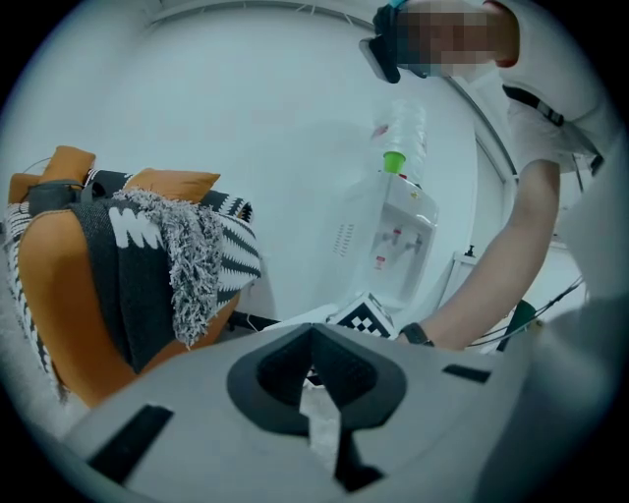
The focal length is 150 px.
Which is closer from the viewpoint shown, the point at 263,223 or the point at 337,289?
the point at 337,289

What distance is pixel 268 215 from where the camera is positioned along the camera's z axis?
0.653 m

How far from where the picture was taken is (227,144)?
0.564 metres

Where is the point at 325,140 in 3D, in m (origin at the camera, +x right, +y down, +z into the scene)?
(0.061, -0.556, 0.638)

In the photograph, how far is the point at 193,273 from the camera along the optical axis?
155 mm

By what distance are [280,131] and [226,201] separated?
43.5cm

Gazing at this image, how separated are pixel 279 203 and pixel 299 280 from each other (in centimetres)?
37.9

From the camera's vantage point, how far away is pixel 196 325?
158 millimetres

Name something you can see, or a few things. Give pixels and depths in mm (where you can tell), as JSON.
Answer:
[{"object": "water dispenser", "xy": [401, 246]}, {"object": "bottle", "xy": [403, 138], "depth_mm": 424}]

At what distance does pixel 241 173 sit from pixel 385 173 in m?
0.605

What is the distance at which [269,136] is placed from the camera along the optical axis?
593 mm

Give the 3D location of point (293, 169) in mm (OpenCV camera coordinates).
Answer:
(-95, -387, 637)

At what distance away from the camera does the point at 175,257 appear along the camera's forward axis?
130mm

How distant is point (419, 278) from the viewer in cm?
47.8

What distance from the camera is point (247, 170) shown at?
604mm

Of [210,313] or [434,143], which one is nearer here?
[210,313]

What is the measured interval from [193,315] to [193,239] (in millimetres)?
100

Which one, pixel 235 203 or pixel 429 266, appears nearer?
pixel 235 203
